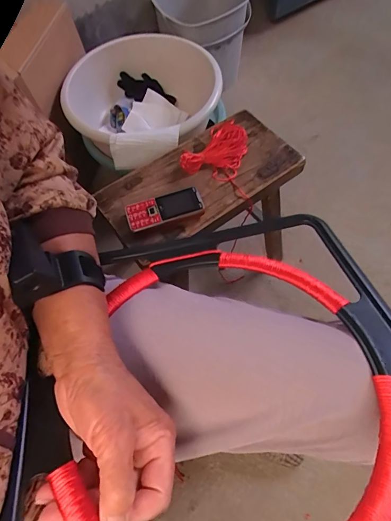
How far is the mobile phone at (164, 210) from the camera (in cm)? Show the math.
Opposite edges: (126, 219), (201, 198)
True span across the line of sight ≈ 13.4 cm
Span in pixels = √((201 − 126)² + (219 − 198)²) = 78 px
Focal length ≈ 350 px
Depth = focal length × true span / span in pixels = 350 × 13.4 / 78 = 60.1 cm
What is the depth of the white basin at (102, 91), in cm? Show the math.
Opposite edges: (60, 94), (221, 94)
True span across the line of sight ≈ 43.3 cm
Span in pixels = 221 − 60 = 161 px
Depth = focal length × true span / span in pixels = 350 × 43.3 / 161 = 94.1 cm
